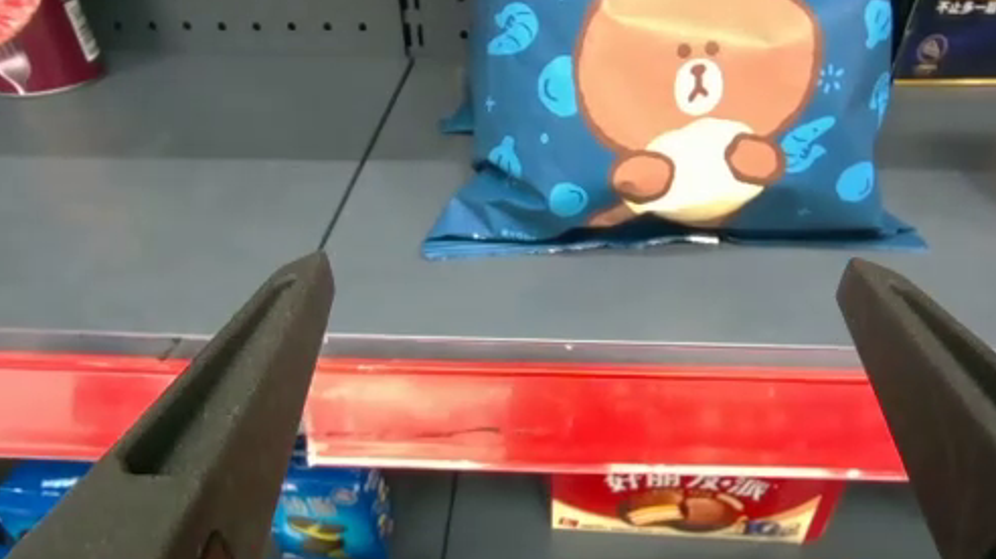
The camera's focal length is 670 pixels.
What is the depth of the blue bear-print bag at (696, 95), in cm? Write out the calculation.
Real span ≈ 16.4 cm
Edge pixels: (470, 95), (887, 95)
Span in pixels = 887 - 470 = 417 px
Distance from the camera = focal length * real span / span in pixels = 670 * 16.4 / 417 = 26.4 cm
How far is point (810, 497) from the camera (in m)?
0.59
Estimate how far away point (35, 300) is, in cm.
26.0
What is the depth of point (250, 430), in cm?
8.8
